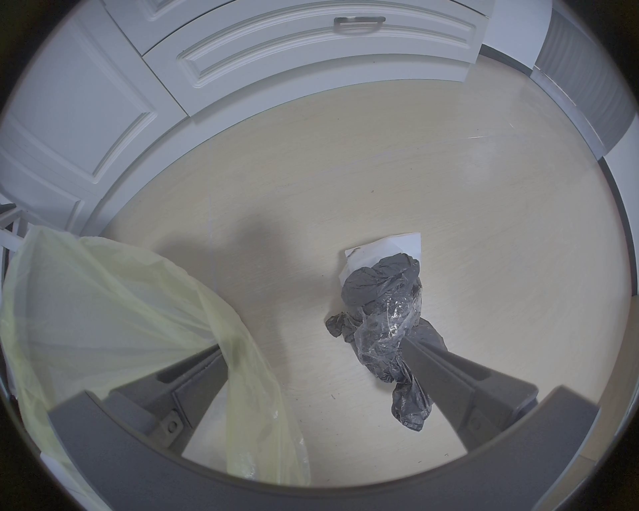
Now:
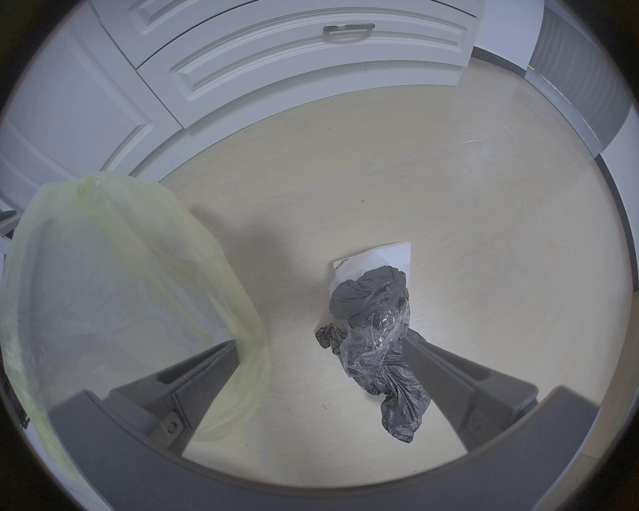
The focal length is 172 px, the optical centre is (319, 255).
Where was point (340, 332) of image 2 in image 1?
[354, 320]
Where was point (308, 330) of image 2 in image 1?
[317, 319]
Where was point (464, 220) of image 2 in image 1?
[471, 214]
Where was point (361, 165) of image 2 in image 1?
[371, 156]
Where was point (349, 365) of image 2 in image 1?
[364, 352]
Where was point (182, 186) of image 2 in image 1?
[186, 174]
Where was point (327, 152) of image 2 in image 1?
[337, 142]
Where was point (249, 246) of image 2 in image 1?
[257, 234]
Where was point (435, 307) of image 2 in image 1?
[443, 297]
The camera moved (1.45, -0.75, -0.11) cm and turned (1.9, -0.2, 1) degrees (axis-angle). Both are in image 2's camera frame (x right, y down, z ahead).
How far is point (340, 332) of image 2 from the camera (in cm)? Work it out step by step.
Match in image 1: (354, 320)
Lens distortion: small
Without the rotation = (354, 320) rotated by (-1.9, 0.2, -1) degrees = (356, 326)
Shift in x = 356 - 340 = 16 px
Pixels from centre = 356 - 319 = 37 px
Depth = (focal length * move right - pixels from centre * move ahead) / shift = (172 * 1.45 - 37 * (-0.11)) / 16 = (249.4 - (-4.07)) / 16 = 253.47 / 16 = 15.8 cm
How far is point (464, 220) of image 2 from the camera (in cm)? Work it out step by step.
Match in image 1: (471, 214)
Lens distortion: too large to triangulate
Depth: about 21.2 cm
